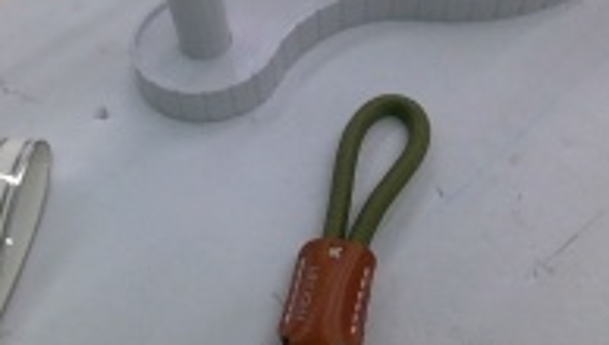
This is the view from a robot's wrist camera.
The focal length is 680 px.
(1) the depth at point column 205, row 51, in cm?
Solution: 24.9 cm
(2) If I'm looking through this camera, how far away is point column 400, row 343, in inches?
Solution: 8.1 in
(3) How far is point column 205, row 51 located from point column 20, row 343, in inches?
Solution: 4.7 in
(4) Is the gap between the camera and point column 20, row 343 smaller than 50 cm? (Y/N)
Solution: Y
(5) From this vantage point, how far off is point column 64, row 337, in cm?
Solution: 20.8 cm
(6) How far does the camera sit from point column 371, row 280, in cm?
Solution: 20.7 cm
